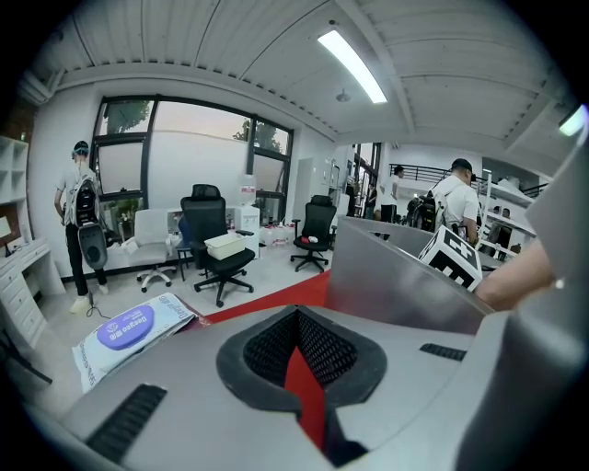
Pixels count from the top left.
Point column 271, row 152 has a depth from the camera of 2.51 metres.
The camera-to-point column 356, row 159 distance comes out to 4.40 metres.
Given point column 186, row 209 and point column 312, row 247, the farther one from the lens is point column 312, row 247.
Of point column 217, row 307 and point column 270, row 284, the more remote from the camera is point column 270, row 284.
